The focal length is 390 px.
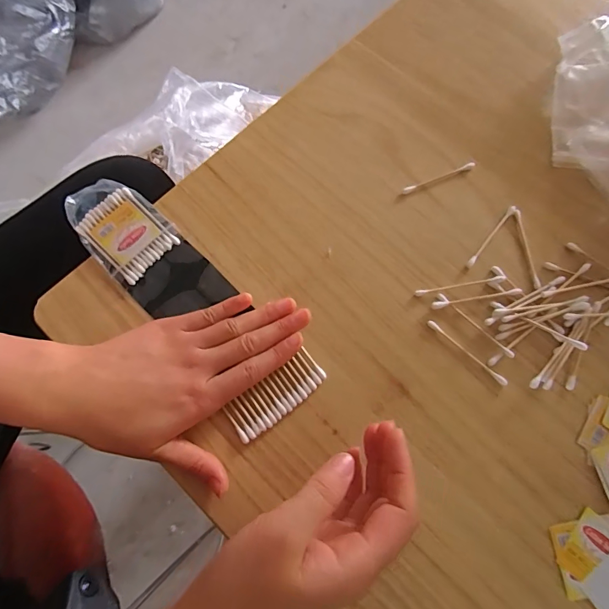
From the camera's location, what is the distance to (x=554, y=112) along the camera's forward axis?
35.7 centimetres

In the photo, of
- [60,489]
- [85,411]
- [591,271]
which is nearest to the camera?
[85,411]

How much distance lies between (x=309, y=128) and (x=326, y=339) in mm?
194

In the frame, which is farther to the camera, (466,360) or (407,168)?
(407,168)

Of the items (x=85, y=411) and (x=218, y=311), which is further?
(x=218, y=311)

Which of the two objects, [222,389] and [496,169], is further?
[496,169]

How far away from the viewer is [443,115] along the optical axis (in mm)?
353

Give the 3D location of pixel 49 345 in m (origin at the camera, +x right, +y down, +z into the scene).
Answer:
(-0.159, 0.026, 0.245)

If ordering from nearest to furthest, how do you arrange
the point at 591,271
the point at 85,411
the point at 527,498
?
the point at 85,411, the point at 527,498, the point at 591,271

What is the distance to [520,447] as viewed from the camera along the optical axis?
276 millimetres

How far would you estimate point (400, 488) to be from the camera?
0.679 ft

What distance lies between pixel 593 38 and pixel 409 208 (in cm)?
22.0

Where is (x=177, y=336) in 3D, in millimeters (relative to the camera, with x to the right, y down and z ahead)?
(-90, 23, 277)

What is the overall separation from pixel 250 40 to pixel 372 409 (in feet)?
3.603

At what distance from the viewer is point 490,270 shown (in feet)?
1.033

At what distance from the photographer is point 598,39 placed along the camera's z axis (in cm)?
33.9

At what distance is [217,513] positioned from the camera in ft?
0.868

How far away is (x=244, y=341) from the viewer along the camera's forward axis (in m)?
0.282

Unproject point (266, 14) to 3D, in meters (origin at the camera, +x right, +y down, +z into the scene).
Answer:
(-0.101, -0.773, 1.048)

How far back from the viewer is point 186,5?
106.9cm

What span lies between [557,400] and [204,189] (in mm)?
322

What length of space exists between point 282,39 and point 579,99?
90.6 centimetres

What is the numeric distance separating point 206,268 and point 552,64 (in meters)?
0.373
